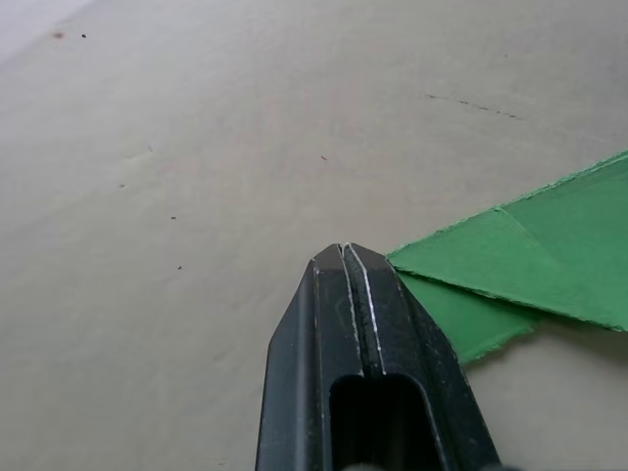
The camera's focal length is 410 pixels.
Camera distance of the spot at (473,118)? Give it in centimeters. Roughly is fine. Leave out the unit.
14

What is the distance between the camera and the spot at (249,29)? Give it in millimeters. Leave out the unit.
160

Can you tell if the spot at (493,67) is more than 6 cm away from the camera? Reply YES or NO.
YES

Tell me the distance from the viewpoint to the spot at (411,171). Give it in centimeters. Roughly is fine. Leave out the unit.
12

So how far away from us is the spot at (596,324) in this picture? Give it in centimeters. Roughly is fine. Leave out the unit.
9

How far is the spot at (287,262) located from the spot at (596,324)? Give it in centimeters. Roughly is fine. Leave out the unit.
8

